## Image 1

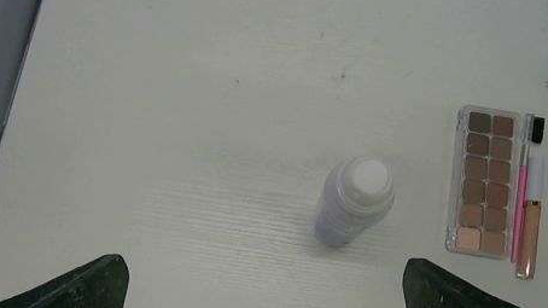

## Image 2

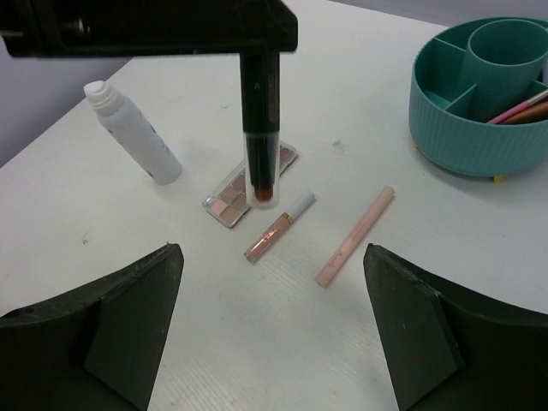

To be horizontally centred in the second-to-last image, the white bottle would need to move left.
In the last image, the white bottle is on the left.
